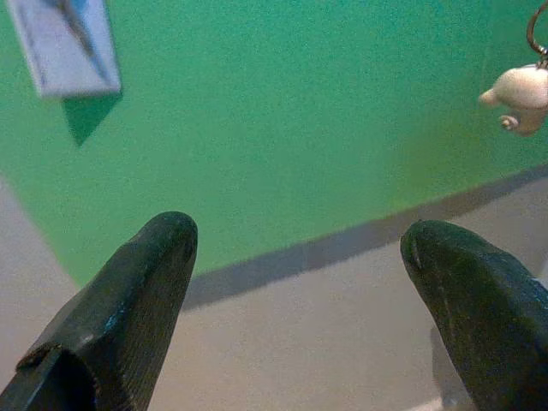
Tell me the distance between the camera and the pale charm located at (519, 88).
A) 348 millimetres B) 187 millimetres
B)
Which one is farther, camera-wise: the surface at (384, 105) or the surface at (359, 244)?
A) the surface at (384, 105) B) the surface at (359, 244)
B)
Distance from camera: which is greater, the surface at (364, 140) or the surface at (513, 390)?
A) the surface at (364, 140) B) the surface at (513, 390)
A)
What distance separates the surface at (431, 245) from the camera?
A) 194 millimetres B) 57 millimetres C) 86 millimetres D) 129 millimetres
C)
The surface at (46, 234) — depth?
A) 536 millimetres B) 277 millimetres
B)
